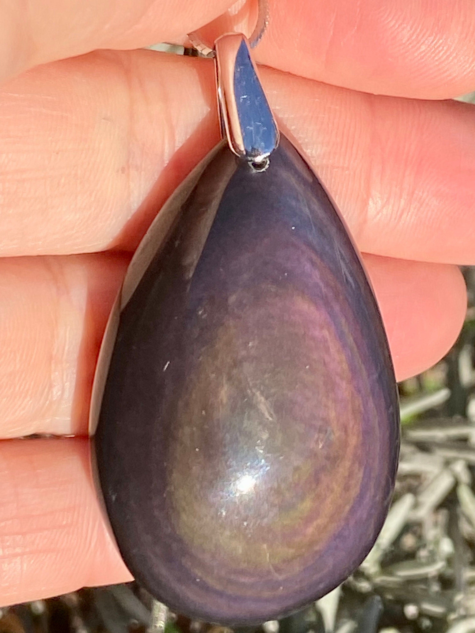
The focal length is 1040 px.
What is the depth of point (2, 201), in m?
0.117
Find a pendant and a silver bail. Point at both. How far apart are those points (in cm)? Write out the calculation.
Pendant: pixel (246, 385), depth ≈ 10.6 cm
Silver bail: pixel (244, 102), depth ≈ 11.0 cm
Difference in the image plane ≈ 3.0 cm
Depth difference = 11.0 − 10.6 = 0.4 cm
Distance = √(difference in the image plane² + depth difference²) = √(3.0² + 0.4²) = 3.0 cm
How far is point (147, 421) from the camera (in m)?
0.107
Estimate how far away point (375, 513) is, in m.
0.111
